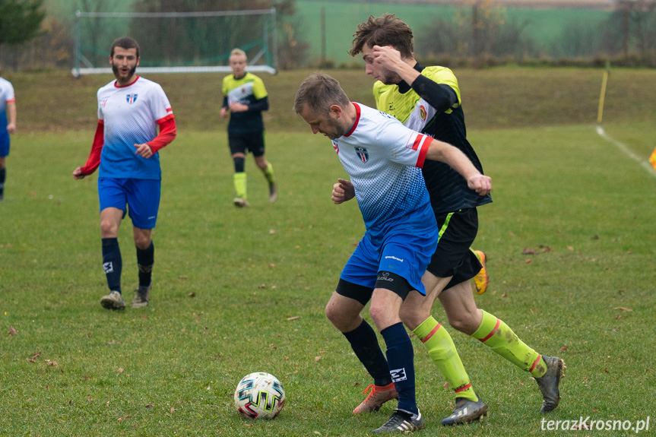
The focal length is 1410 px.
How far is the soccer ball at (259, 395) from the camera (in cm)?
816.4
